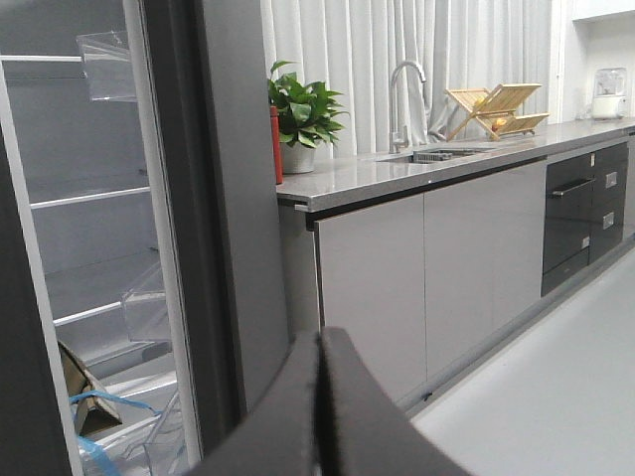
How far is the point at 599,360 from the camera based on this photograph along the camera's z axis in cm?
198.7

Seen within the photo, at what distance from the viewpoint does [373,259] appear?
1.36 metres

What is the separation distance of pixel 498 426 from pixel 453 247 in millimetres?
612

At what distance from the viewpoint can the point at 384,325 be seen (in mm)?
1411

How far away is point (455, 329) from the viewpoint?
68.15 inches

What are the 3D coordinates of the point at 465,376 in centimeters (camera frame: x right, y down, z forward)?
(58.5, 54.5, 194.1)

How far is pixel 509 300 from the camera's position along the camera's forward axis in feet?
6.62

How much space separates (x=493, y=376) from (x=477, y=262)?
47.5 cm

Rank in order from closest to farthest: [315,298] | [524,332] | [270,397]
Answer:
[270,397], [315,298], [524,332]

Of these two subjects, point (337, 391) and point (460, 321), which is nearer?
point (337, 391)

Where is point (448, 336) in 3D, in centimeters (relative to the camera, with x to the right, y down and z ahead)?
(45.5, 34.1, 169.5)

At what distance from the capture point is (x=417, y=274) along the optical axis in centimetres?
152.3

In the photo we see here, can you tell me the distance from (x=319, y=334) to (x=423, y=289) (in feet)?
4.87

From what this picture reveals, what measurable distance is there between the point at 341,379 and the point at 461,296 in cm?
173.3

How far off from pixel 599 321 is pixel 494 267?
796mm

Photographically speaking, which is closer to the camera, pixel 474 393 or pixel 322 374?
pixel 322 374

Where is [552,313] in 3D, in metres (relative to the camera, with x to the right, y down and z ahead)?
(1.147, 0.369, 2.397)

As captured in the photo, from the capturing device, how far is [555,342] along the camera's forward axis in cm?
213.6

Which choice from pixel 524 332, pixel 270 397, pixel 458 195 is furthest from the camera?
pixel 524 332

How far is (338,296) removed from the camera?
126.5 centimetres

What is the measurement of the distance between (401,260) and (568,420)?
2.709 ft

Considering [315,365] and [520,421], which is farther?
[520,421]

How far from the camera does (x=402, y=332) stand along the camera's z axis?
1.49 meters
